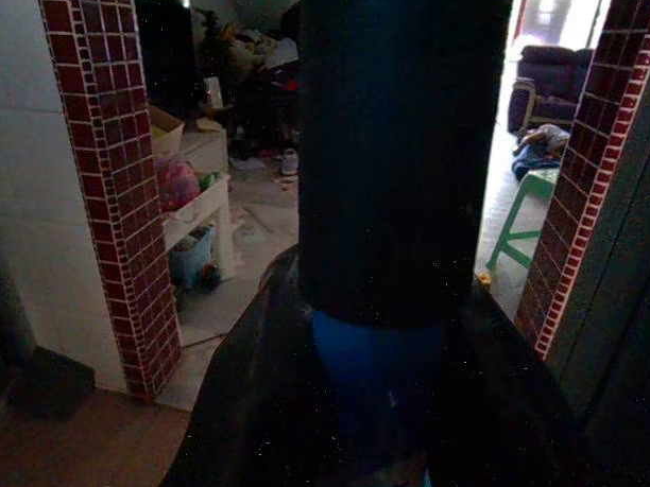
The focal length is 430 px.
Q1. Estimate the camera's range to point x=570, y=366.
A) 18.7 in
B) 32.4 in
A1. B

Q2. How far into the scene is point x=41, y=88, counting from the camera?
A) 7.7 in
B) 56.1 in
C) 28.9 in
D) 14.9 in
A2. C

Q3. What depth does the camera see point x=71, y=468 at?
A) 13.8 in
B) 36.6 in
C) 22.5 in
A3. B

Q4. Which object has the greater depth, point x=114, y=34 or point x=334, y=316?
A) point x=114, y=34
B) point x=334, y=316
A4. A

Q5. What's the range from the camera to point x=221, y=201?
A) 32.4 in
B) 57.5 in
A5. B

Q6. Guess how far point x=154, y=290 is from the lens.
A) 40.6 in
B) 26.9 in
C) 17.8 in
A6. A

